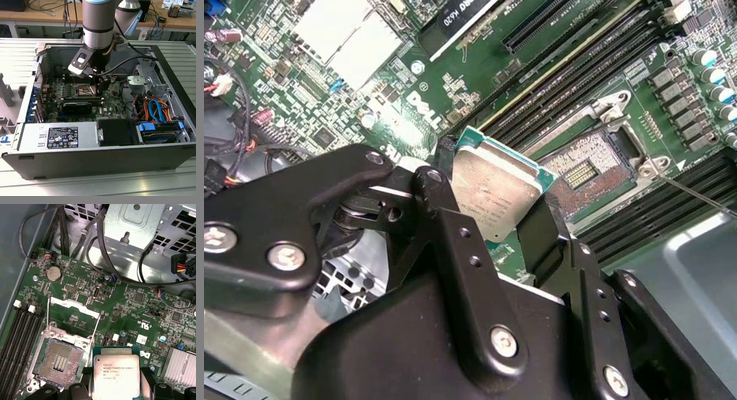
(1) For this image, is the finned silver heat sink @ <183, 365> less than 40 centimetres away from the camera?
(a) No
(b) Yes
Solution: b
(2) Along the viewing direction, how far away is the green circuit board @ <137, 302>?
(a) 13.9 centimetres
(b) 22.5 centimetres
Solution: b
(3) i need the depth for the cpu cover @ <74, 305>
(a) 103.6 centimetres
(b) 221.5 centimetres
(c) 48.5 centimetres
(d) 22.7 centimetres
Solution: d
(4) Is the spot at <165, 277> more distant from the camera than 40 centimetres?
(a) Yes
(b) No
Solution: b
(5) From this vantage point, how far off is the spot at <18, 268>?
(a) 14.7 centimetres
(b) 21.8 centimetres
Solution: b
